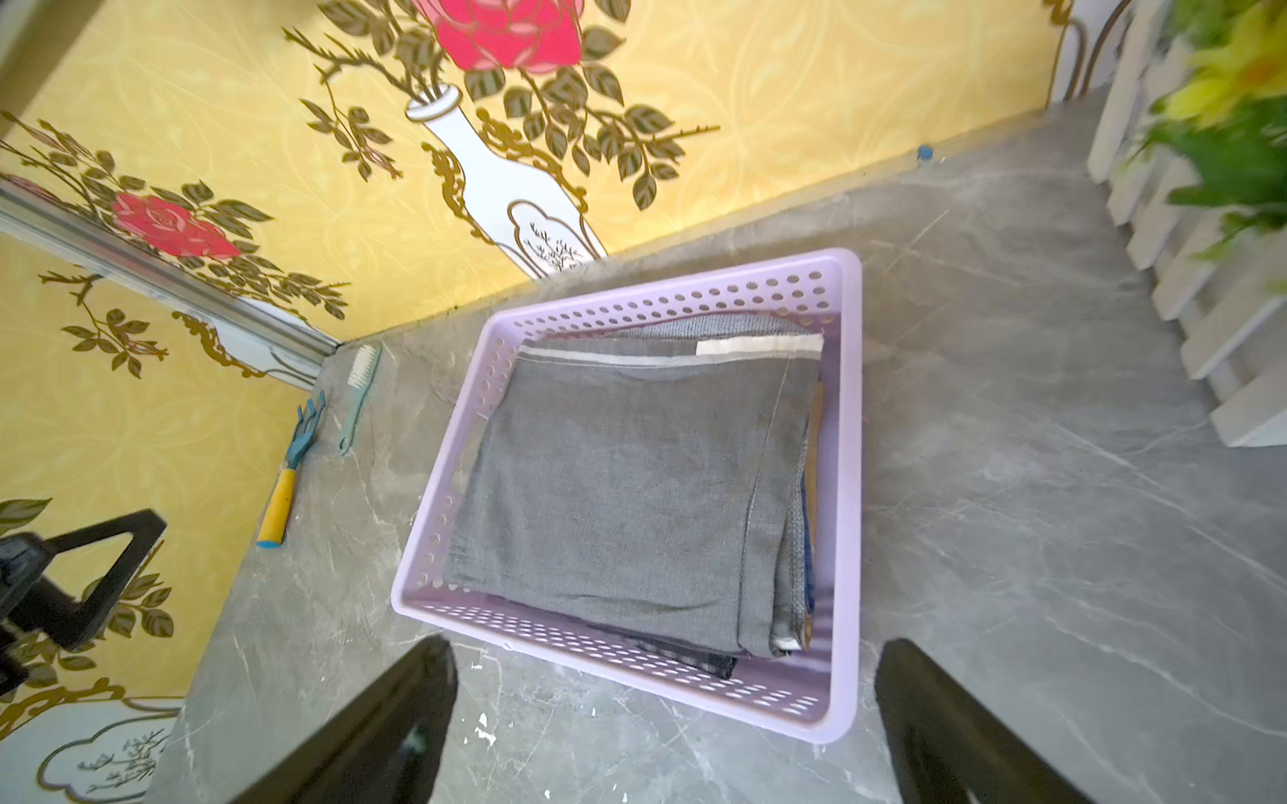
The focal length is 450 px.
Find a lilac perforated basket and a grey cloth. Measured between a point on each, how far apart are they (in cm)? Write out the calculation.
Lilac perforated basket: pixel (806, 685), depth: about 27.5 cm
Grey cloth: pixel (632, 495), depth: about 30.6 cm
Difference in the image plane: about 14.8 cm
Depth difference = 30.6 - 27.5 = 3.1 cm
Total distance = sqrt(difference in the image plane^2 + depth difference^2) = sqrt(14.8^2 + 3.1^2) = 15.1 cm
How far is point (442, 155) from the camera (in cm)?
46.3
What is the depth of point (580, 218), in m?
0.52
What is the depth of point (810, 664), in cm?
28.3
